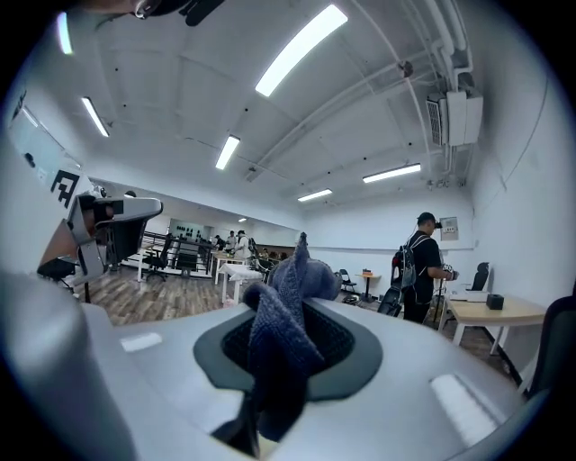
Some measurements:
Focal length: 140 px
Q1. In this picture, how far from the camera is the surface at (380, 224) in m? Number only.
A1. 3.46

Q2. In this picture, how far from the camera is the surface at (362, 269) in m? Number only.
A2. 3.76

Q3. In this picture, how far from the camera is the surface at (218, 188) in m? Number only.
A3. 3.85

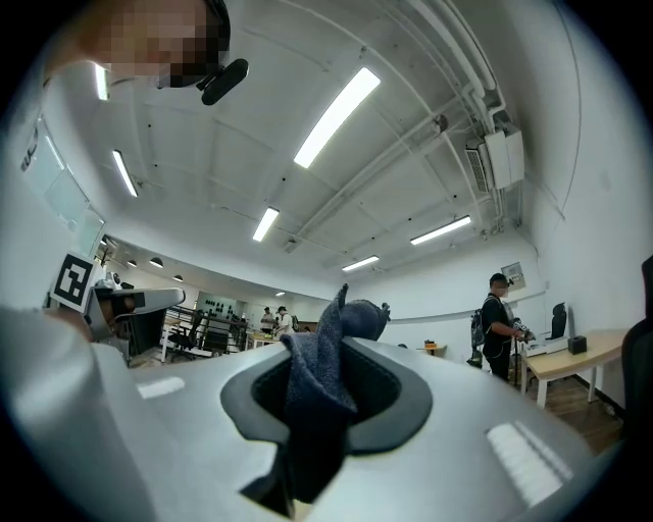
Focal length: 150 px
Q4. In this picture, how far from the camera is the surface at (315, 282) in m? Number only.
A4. 5.20

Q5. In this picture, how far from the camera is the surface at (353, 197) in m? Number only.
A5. 2.68

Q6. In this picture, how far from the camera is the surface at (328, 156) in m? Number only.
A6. 2.16

